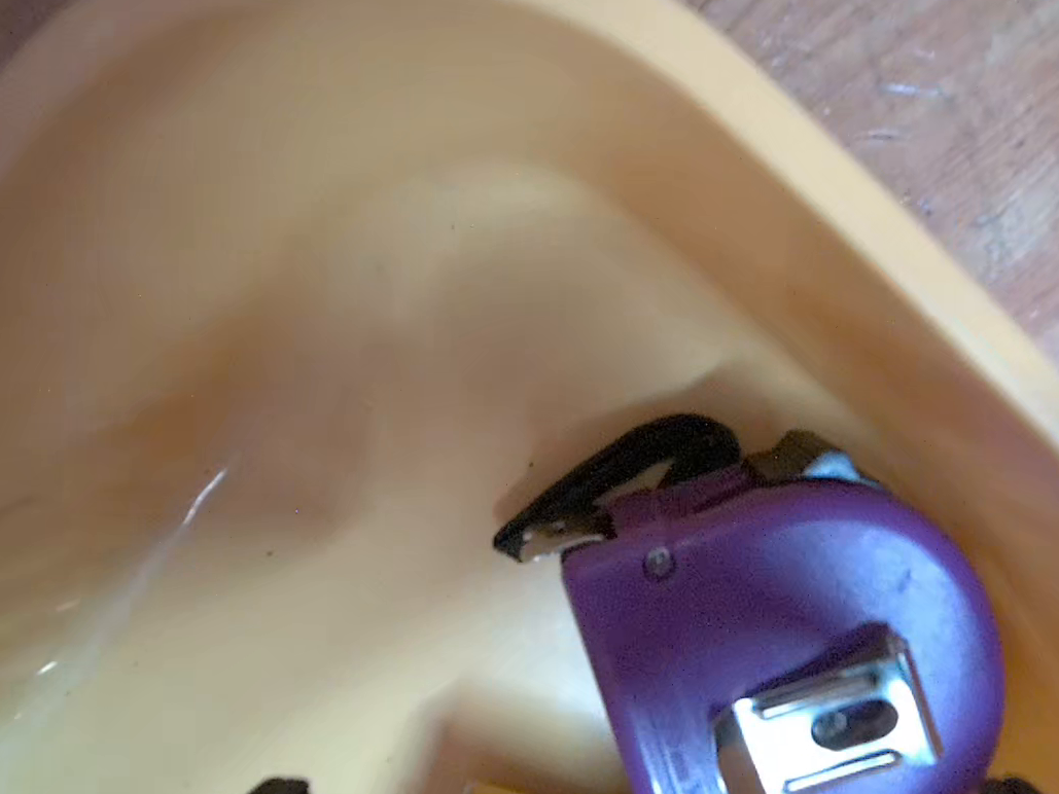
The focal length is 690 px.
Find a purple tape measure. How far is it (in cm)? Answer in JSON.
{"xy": [784, 621], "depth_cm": 10.6}
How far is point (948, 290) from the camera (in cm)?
7.0
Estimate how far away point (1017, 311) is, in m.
0.134
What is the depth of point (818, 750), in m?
0.107
